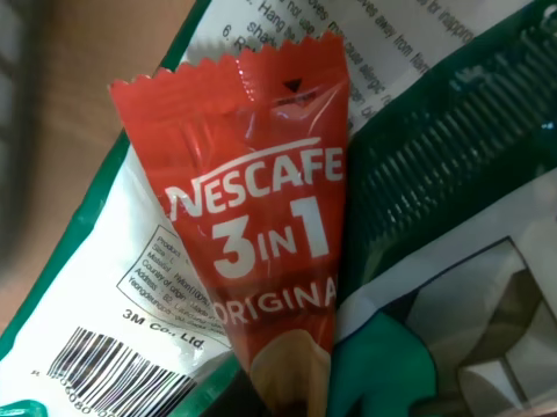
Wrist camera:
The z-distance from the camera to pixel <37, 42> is 25.3 cm.
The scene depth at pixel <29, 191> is 26.8 cm.
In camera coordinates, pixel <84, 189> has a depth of 26.7 cm.
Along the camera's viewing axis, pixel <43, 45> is 25.4 cm out.
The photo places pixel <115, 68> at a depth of 25.3 cm.
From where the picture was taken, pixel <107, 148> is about 26.1 cm away.
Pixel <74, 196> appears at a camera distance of 26.8 cm.
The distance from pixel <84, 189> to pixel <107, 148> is 3.3 cm.
